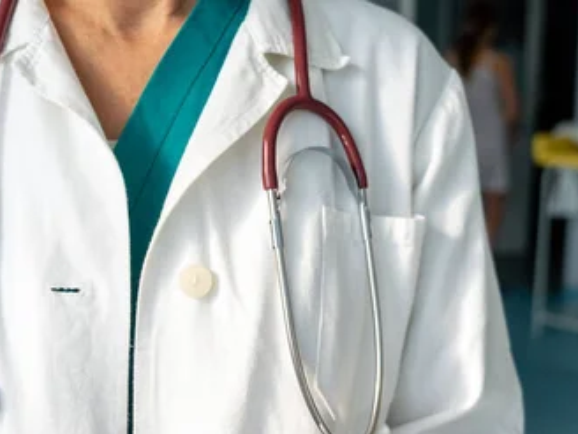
Euclidean distance the lab coat lapel located at 228,112 to the lab coat pocket located at 356,313: 15.0 centimeters
camera-to-point at 90,138 distance: 96.8 centimeters
the lab coat lapel located at 228,112 observed depth: 98.9 centimeters
the point at 90,138 to the stethoscope ear tube located at 298,366 straight line: 18.8 centimeters
the lab coat pocket camera range: 99.9 centimeters
the stethoscope ear tube located at 298,366 camera distance: 95.6 centimeters
range to the point at 302,389: 95.7 centimeters
